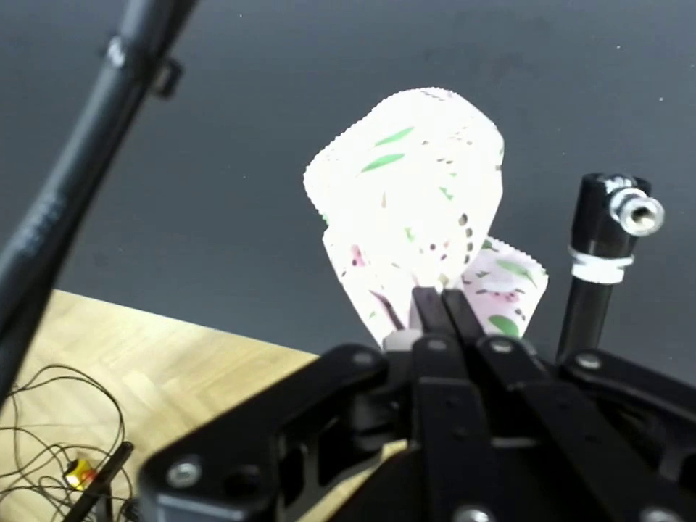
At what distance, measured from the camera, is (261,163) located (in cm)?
52.3

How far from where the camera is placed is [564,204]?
0.488 m

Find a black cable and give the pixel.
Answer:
[58, 196]

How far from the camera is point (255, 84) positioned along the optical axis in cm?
49.0

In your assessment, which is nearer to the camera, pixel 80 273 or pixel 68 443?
pixel 80 273

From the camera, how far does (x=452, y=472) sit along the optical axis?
0.255 feet

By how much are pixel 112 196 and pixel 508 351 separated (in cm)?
54.1

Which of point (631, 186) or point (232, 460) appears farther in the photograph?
point (631, 186)

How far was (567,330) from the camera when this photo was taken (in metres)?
0.298

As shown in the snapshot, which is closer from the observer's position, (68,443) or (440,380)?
(440,380)

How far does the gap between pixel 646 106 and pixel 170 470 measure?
1.565ft

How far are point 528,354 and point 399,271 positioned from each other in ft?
0.200

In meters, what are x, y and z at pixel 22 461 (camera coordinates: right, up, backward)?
(-1.254, -0.774, -2.041)

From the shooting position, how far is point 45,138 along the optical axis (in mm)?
554

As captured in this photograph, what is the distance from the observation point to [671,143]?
45.0cm

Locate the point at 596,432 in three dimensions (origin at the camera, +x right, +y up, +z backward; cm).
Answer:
(4.2, -2.9, -9.1)

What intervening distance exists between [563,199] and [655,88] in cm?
11.2

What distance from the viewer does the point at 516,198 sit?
493 mm
